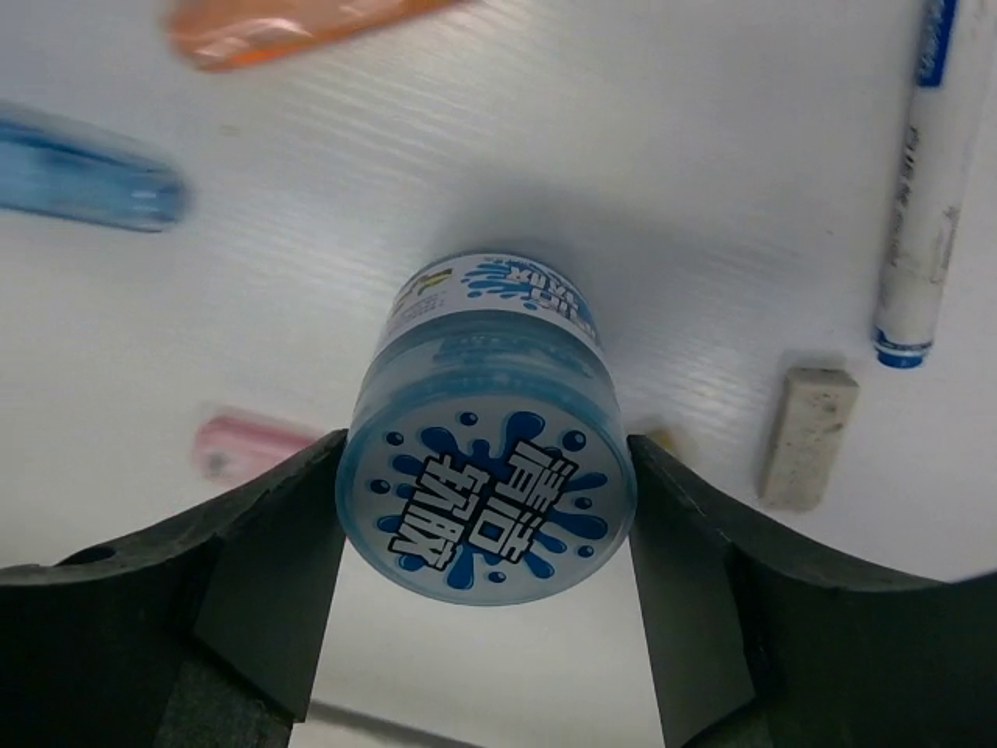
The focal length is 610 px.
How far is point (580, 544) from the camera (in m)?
0.13
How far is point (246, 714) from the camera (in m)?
0.09
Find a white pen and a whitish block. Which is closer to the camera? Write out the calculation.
White pen: at (960, 27), depth ≈ 14.2 cm
Whitish block: at (818, 396), depth ≈ 19.8 cm
Comparison: 14.2 < 19.8
Answer: white pen
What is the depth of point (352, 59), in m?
0.17
